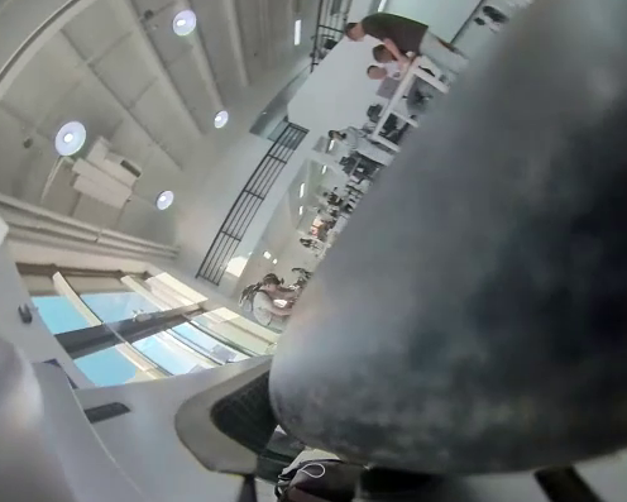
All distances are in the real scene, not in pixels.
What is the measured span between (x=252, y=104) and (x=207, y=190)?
4019 millimetres

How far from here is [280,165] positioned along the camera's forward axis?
21.232 feet

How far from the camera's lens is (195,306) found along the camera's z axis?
4.071 meters

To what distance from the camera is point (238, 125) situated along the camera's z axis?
6471 mm

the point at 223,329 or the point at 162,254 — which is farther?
the point at 162,254

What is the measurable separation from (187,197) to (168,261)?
2.234 meters

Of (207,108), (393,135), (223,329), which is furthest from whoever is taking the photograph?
(207,108)

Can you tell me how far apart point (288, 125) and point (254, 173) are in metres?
2.421

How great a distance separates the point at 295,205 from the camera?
283.01 inches

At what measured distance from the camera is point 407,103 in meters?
2.269

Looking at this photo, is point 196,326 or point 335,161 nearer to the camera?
point 196,326

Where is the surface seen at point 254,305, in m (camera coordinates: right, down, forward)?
(-0.890, 0.807, 2.735)

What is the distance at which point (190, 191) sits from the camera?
19.593 ft

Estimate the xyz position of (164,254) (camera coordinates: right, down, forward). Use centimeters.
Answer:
(-466.6, 5.4, 519.4)

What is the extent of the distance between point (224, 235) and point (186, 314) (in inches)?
119.36

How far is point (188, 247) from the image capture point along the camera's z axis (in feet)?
18.933

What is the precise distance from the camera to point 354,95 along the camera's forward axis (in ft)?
14.268

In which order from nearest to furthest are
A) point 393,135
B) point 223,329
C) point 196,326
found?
1. point 196,326
2. point 223,329
3. point 393,135

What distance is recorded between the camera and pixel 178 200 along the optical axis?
586.5cm

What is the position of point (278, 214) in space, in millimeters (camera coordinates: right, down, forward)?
(-1282, -1355, 6956)

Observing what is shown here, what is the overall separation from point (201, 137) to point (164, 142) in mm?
1697

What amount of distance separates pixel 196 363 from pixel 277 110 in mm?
8607

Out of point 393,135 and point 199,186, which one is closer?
point 393,135
